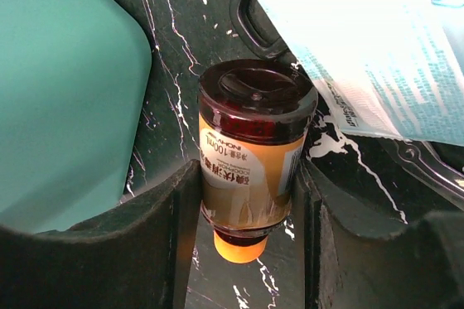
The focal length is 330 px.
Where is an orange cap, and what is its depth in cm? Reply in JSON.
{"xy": [240, 254], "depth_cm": 16.0}
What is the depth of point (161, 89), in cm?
19.3
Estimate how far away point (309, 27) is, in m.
0.095
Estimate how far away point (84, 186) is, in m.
0.211
